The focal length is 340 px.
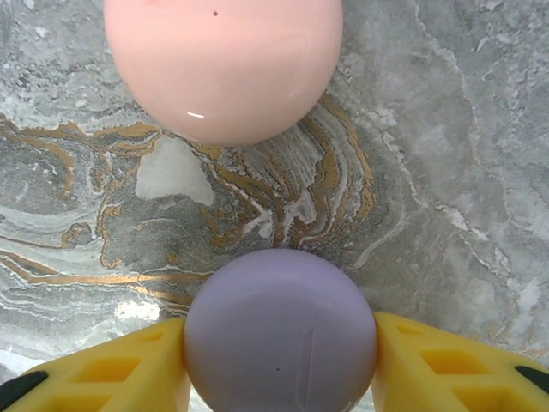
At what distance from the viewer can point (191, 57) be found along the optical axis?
0.216 ft

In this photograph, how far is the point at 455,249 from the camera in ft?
0.301

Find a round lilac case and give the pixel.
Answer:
(280,326)

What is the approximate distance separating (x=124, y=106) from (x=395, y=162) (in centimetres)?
7.2

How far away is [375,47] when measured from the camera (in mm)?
82

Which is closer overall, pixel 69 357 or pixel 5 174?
pixel 69 357

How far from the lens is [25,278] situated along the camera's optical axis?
98 millimetres

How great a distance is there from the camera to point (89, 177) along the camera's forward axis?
0.299 feet

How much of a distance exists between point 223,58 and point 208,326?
58 millimetres

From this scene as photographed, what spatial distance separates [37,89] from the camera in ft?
0.284

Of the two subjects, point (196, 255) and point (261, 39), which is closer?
point (261, 39)

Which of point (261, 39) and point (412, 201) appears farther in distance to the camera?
point (412, 201)

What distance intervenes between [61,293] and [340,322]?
82 millimetres

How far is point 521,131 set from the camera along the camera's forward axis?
8.5 cm

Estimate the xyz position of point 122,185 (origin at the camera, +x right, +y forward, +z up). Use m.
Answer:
(-0.042, 0.091, 0.005)

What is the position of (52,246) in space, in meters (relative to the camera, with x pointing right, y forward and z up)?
(-0.064, 0.096, -0.012)

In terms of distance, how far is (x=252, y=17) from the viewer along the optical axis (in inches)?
2.52

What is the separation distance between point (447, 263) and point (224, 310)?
0.204 ft

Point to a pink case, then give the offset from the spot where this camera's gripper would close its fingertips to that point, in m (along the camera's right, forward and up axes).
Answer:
(224, 64), offset (-0.011, -0.027, 0.064)
